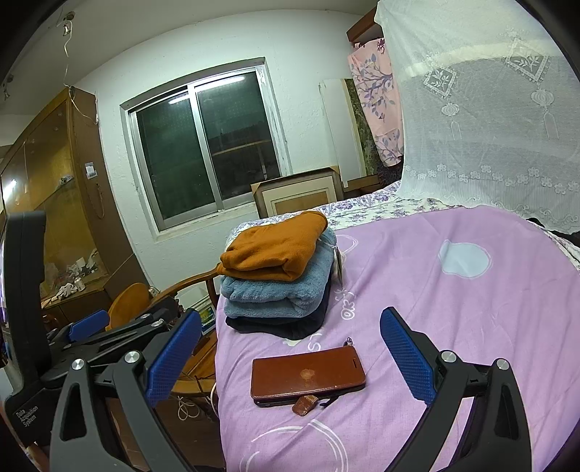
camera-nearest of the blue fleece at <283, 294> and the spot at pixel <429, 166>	blue fleece at <283, 294>
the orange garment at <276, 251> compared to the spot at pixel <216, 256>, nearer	orange garment at <276, 251>
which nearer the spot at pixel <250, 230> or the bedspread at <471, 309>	bedspread at <471, 309>
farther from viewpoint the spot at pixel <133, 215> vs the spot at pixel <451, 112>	spot at pixel <133, 215>
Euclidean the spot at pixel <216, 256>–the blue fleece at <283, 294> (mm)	1448
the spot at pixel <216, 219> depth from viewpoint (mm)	1577
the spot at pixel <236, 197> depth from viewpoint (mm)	1666
